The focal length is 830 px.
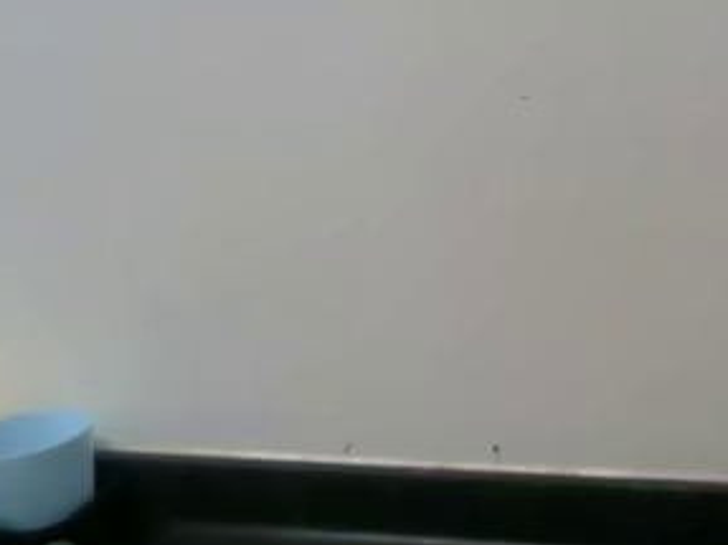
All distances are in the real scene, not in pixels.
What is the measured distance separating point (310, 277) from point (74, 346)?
0.181 metres

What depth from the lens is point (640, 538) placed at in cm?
48.9

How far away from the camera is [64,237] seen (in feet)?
1.938

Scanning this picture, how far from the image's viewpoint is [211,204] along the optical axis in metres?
0.553

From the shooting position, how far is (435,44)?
1.602 feet

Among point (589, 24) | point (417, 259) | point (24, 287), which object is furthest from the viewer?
point (24, 287)

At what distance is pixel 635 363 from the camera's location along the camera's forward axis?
489 millimetres

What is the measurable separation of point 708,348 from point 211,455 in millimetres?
337

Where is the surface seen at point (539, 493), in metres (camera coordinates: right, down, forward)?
(0.110, 0.138, 0.504)

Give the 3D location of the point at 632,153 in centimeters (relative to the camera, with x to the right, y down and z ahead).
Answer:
(15.5, -6.9, 46.5)

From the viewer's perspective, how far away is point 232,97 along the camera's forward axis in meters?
0.534

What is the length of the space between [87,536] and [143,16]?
12.64 inches

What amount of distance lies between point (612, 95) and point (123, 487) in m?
0.406

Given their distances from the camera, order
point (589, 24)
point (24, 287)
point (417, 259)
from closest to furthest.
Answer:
point (589, 24)
point (417, 259)
point (24, 287)

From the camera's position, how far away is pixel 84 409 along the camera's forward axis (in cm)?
61.3

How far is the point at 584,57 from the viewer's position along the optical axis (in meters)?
0.463

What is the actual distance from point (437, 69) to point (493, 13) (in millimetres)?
45

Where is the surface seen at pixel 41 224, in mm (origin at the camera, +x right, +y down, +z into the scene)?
(-209, -31, 594)

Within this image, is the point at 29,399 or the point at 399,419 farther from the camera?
the point at 29,399

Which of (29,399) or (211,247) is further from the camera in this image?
(29,399)

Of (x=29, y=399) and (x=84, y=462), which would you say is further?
(x=29, y=399)

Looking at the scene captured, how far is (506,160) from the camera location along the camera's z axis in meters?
0.489

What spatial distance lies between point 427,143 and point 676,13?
0.522ft
